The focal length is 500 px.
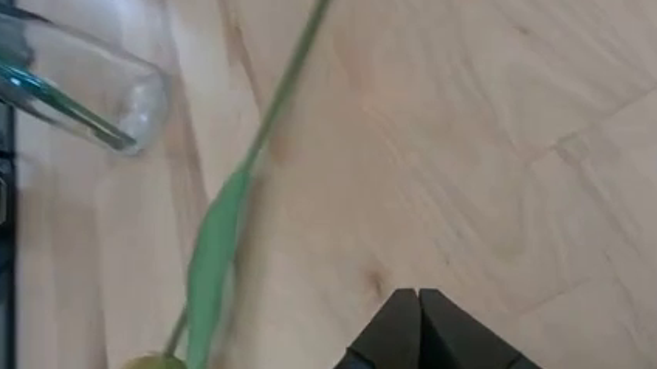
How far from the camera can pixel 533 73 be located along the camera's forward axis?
0.18 meters

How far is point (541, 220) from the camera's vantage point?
0.16 metres

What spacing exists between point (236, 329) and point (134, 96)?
0.593 ft

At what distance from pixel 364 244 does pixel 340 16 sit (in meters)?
0.12

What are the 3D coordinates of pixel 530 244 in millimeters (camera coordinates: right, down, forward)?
(67, 20, 160)

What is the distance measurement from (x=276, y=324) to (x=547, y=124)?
13.5 cm

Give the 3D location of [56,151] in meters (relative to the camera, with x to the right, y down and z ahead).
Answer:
(-0.197, -0.023, 0.383)

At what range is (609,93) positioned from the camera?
0.522 ft

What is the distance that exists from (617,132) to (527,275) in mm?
54

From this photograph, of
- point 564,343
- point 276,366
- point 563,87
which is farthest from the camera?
point 276,366

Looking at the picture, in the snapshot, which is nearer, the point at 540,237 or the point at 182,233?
the point at 540,237

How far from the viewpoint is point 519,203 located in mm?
166

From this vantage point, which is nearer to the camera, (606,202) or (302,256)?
(606,202)

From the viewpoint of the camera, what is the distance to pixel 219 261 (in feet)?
0.74

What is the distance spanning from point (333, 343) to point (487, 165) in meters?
0.09

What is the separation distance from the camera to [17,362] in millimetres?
329

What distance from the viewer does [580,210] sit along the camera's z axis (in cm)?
15.4

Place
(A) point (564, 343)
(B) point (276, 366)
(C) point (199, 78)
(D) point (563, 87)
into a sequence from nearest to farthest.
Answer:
(A) point (564, 343) → (D) point (563, 87) → (B) point (276, 366) → (C) point (199, 78)

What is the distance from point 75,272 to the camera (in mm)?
321

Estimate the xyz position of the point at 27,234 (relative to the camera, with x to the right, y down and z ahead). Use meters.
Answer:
(-0.213, 0.036, 0.371)

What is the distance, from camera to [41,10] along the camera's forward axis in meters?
0.48

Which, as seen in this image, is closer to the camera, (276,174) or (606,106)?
(606,106)

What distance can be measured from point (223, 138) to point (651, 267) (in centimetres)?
20.9
